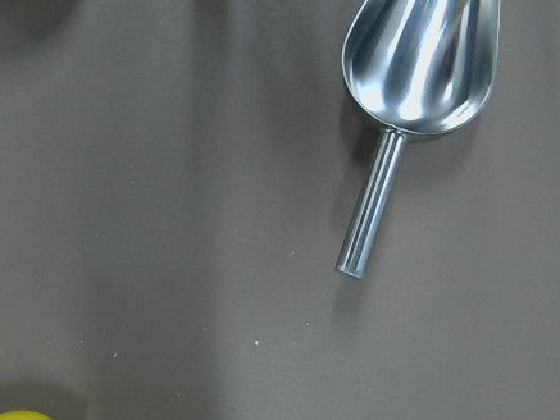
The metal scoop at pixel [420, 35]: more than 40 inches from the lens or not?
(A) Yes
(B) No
(B) No

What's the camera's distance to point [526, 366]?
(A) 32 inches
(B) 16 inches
(B) 16 inches

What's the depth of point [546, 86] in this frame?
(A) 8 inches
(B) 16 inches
(B) 16 inches

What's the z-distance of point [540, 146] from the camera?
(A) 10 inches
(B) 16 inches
(B) 16 inches

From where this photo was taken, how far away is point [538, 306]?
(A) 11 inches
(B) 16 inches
(B) 16 inches

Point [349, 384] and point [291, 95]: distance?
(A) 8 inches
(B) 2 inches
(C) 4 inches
(A) 8 inches

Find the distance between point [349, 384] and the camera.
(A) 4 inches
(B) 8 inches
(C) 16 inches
(C) 16 inches

